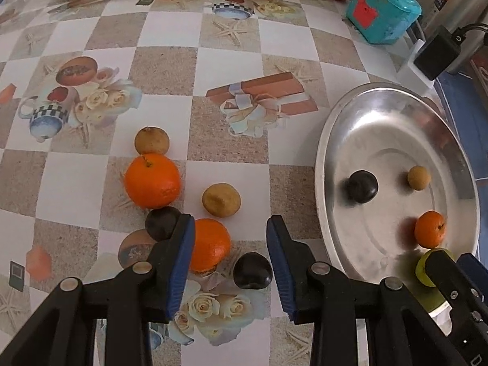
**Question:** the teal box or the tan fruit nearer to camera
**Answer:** tan fruit

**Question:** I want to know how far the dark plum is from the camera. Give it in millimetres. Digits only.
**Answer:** 152

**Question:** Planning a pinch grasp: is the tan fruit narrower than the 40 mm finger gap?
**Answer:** yes

